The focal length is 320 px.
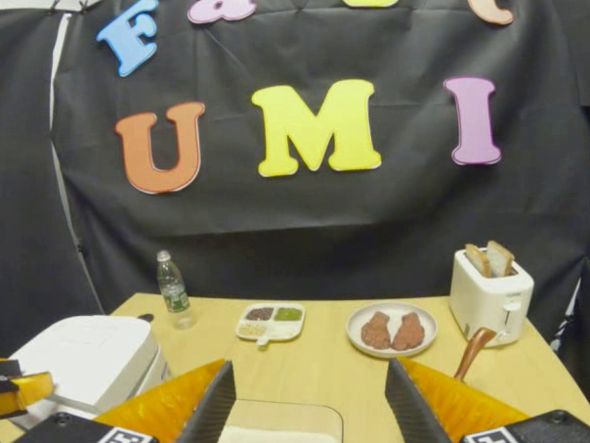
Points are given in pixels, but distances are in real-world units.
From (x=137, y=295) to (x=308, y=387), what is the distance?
72.4cm

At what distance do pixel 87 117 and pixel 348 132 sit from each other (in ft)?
2.793

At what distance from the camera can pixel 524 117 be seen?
71.0 centimetres

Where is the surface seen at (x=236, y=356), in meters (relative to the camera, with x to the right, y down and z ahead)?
(-0.126, 0.323, 0.606)

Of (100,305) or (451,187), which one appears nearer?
(451,187)

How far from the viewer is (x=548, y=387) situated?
0.345 m

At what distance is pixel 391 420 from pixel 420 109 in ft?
2.796

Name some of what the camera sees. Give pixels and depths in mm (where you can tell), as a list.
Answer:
- wooden table [351, 374]: 520 mm
- cooker [92, 359]: 326 mm
- water bottle [173, 287]
- spoon handle [470, 352]: 347 mm
- compartment dish [271, 322]: 719 mm

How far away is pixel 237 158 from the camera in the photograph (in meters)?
0.893

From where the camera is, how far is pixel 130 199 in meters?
0.925

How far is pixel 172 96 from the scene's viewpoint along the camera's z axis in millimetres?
861

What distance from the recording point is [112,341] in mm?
378

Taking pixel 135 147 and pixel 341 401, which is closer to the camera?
pixel 341 401

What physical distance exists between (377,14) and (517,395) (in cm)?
112.7

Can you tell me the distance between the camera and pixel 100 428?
0.202 feet

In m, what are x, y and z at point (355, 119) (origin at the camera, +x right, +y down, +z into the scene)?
(0.166, -0.327, 0.836)

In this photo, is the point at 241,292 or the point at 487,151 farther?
the point at 241,292

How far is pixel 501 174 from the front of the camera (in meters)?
0.773
